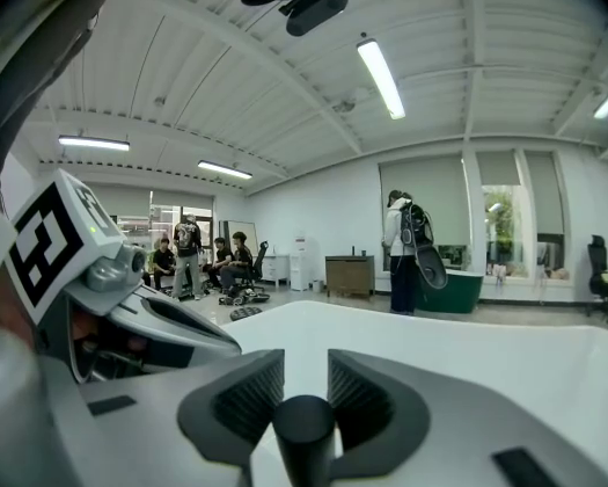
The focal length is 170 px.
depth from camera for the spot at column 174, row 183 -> About 145.3 inches
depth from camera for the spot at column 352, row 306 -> About 96.1 inches
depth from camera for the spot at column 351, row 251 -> About 134.0 inches
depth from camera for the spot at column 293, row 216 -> About 165.3 inches
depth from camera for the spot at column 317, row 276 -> About 149.6 inches
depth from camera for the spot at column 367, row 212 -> About 127.7 inches
